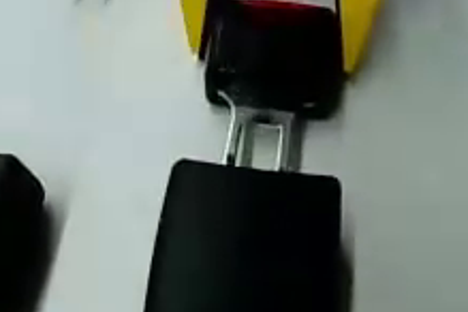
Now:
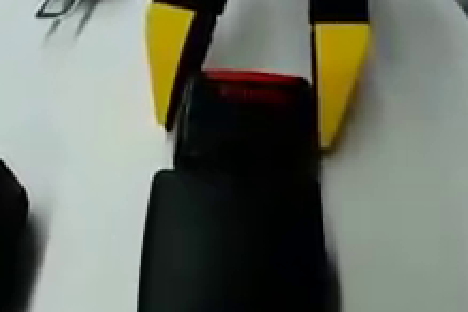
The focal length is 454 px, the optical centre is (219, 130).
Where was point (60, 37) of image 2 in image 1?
[90, 2]
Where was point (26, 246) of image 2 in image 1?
[40, 238]
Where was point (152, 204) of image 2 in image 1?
[168, 220]
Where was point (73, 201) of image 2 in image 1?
[91, 193]
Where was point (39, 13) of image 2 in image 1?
out of view
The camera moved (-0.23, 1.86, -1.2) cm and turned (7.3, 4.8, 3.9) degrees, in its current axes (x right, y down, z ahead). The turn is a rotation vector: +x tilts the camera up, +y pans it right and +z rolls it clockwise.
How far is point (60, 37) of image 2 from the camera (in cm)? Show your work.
Same point in image 1: (90, 2)
Lens distortion: too large to triangulate
Estimated depth ~ 22.9 cm
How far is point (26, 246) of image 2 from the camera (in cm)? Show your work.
Same point in image 1: (40, 238)
Lens distortion: too large to triangulate
Estimated depth ~ 14.3 cm
